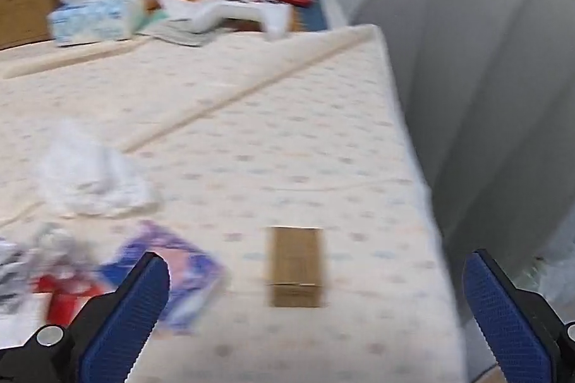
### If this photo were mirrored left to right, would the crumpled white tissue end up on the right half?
yes

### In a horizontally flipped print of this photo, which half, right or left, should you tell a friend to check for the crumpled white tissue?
right

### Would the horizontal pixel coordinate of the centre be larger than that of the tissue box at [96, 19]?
yes

